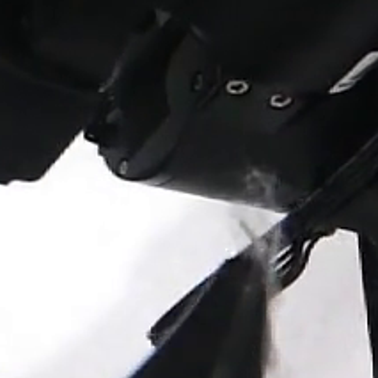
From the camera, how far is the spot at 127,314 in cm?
46.8
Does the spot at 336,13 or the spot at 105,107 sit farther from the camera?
spot at 105,107
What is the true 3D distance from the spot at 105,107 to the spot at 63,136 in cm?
1.2
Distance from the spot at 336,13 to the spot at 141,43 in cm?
4.2
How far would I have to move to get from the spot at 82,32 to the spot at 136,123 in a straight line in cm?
3.1
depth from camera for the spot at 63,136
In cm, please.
20.3
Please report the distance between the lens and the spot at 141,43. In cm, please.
17.8
